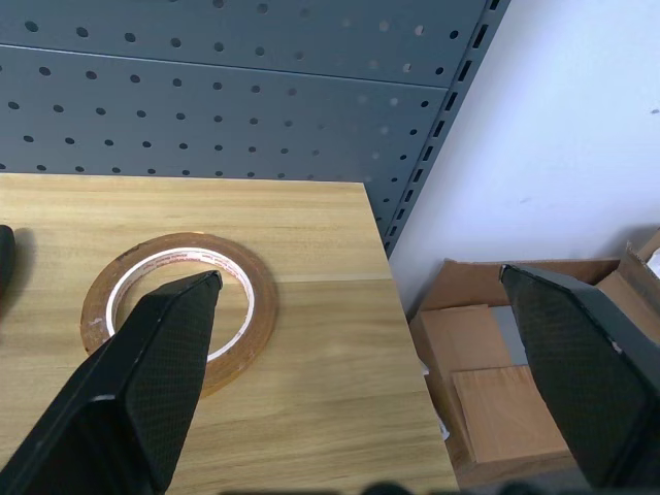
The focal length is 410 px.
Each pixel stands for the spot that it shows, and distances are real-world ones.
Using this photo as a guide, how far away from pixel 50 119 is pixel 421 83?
24.4cm

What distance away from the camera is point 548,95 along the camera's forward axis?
36.0 centimetres

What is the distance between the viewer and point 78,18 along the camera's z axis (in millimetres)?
213

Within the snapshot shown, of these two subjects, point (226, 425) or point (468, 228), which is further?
point (468, 228)

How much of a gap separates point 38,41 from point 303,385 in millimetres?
239

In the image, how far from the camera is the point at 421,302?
0.739 m

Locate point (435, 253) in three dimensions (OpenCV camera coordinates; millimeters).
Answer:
(159, 8, 588)

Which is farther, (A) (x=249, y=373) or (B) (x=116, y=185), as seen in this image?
(B) (x=116, y=185)

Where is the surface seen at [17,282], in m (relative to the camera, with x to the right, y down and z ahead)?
(-0.180, 0.020, 0.233)

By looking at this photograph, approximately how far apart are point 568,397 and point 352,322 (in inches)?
7.32

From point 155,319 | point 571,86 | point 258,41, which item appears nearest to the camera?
point 155,319

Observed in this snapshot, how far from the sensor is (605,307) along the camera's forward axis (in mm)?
73

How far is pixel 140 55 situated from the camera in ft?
0.767

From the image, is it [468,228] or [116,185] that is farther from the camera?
[468,228]

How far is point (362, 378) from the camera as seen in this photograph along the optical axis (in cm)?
23.6

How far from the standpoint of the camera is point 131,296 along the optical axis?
0.243 metres

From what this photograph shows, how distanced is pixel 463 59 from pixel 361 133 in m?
0.086

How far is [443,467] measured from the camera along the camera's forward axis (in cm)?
21.3

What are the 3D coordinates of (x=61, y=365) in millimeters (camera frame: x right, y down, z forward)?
(-139, 62, 210)

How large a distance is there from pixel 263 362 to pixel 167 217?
129mm

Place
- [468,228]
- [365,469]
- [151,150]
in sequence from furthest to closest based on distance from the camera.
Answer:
[468,228], [151,150], [365,469]

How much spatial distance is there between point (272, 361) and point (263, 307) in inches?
1.34

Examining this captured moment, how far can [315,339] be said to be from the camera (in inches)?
9.73
